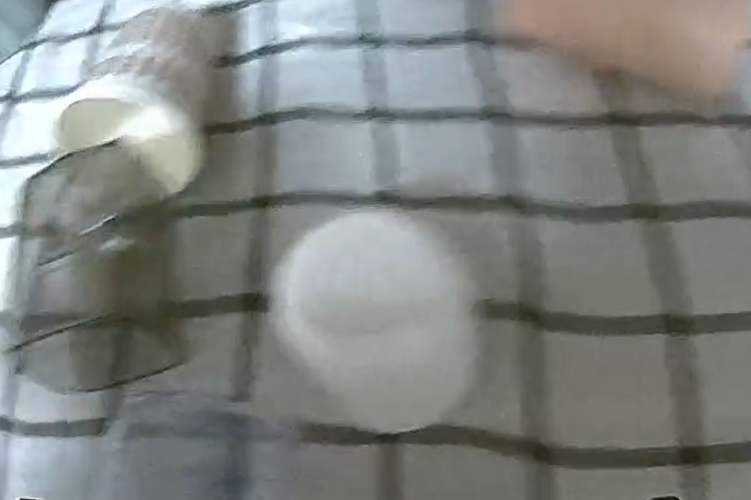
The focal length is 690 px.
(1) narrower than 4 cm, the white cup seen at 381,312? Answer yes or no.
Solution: No
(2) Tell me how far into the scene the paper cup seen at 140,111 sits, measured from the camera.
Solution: 27.6 cm
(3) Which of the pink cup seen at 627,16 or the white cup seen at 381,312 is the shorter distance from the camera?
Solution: The white cup
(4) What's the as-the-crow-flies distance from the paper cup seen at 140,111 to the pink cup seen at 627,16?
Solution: 21.2 cm
